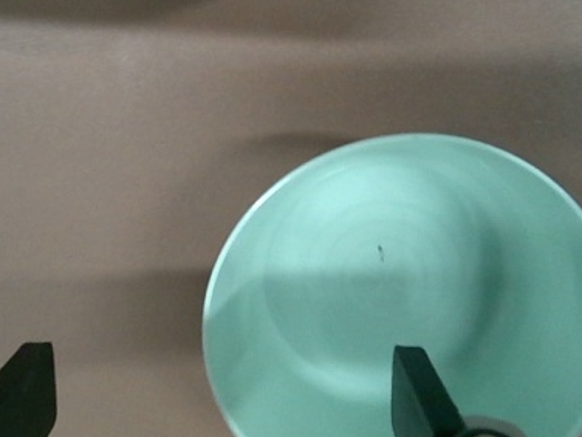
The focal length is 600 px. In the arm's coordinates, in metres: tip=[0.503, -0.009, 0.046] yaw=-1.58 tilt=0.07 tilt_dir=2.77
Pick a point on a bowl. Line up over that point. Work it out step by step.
Bowl: at (412, 289)
Where the gripper would land: (230, 335)
Offset right in the picture ≈ 0.064 m
Offset up in the picture ≈ 0.005 m
Picture right, in the arm's axes = (cos(yaw), sin(yaw)) = (cos(-1.58), sin(-1.58)) = (-0.009, -1.000)
Picture up, in the arm's axes = (-sin(yaw), cos(yaw)) = (1.000, -0.009)
Move = offset right * picture right + offset up * picture up = 0.064 * (-0.009, -1.000) + 0.005 * (1.000, -0.009) = (0.004, -0.064) m
New position = tip + move = (0.503, -0.009) + (0.004, -0.064) = (0.507, -0.073) m
Distance to move = sqrt(0.004^2 + (-0.064)^2) = 0.064 m
Lined up to begin with (within 0.02 m)? 0.064 >= 0.02, so no
